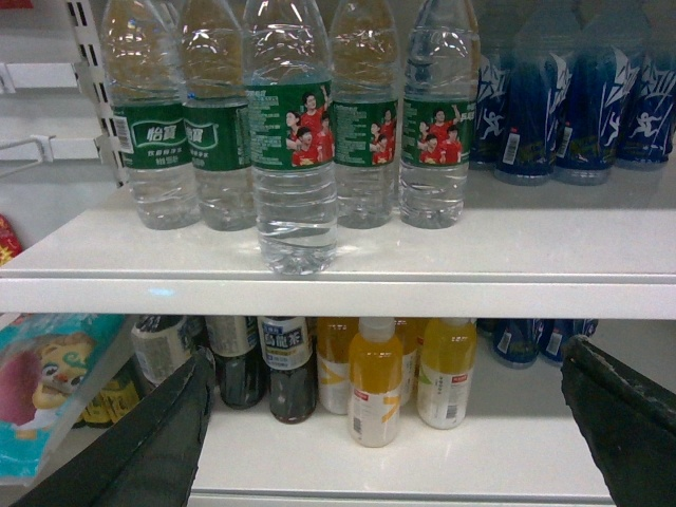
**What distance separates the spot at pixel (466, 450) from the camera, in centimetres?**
roughly 53.3 centimetres

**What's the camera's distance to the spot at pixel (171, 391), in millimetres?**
roughly 82 millimetres

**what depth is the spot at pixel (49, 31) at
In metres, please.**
roughly 0.561 metres

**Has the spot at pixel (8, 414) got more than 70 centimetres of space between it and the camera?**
no

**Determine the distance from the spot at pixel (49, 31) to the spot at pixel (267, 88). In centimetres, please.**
roughly 50.2 centimetres

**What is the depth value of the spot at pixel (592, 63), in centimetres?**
roughly 45.9 centimetres

